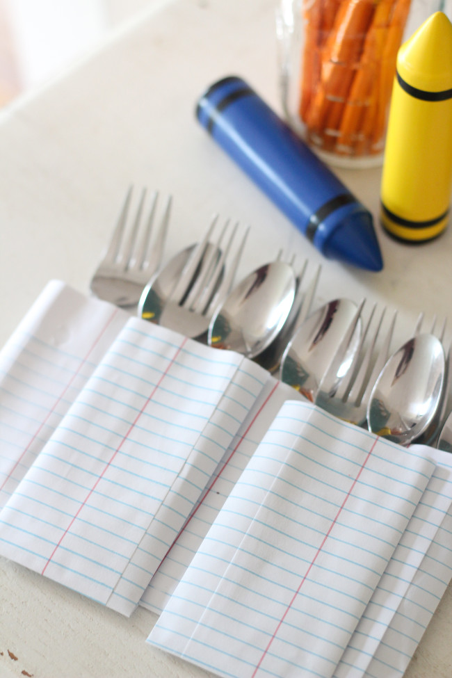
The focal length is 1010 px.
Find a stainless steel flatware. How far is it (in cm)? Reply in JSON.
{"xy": [131, 252], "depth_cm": 52.8}
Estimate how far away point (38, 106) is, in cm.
62.0
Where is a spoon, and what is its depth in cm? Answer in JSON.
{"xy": [407, 391], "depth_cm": 45.5}
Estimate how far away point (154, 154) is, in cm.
59.7
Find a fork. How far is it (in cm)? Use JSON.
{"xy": [446, 385], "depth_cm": 45.9}
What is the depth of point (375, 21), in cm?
51.3
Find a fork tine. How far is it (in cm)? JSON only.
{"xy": [358, 365], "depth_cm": 46.7}
